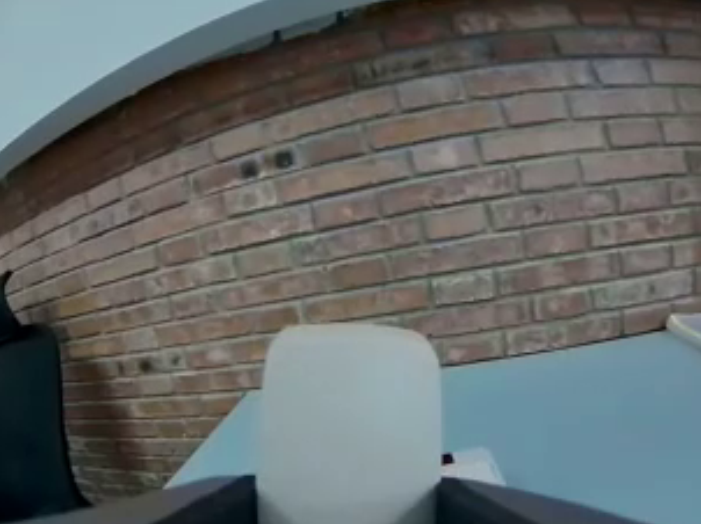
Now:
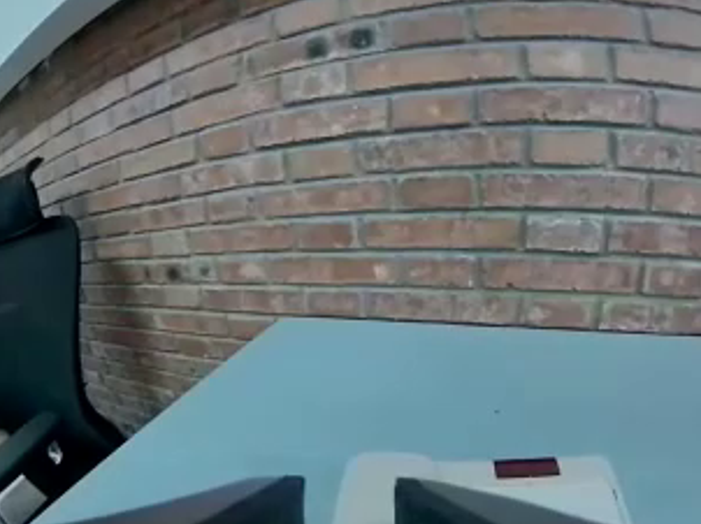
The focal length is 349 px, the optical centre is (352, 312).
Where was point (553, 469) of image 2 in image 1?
[450, 460]
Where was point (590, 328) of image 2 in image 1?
[500, 356]
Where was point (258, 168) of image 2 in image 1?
[213, 270]
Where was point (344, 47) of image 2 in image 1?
[271, 167]
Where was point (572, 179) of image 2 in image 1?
[461, 246]
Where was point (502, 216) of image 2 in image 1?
[413, 284]
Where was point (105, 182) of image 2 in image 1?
[73, 289]
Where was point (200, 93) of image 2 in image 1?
[156, 210]
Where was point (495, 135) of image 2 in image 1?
[396, 224]
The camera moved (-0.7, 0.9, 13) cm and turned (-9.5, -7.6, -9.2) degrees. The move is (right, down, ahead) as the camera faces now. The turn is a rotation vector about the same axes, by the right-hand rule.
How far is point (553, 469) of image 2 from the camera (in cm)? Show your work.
Same point in image 1: (450, 460)
Lens distortion: too large to triangulate
Depth ~ 18.2 cm
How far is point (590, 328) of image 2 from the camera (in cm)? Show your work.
Same point in image 1: (500, 356)
Lens distortion: too large to triangulate
Depth ~ 48.1 cm
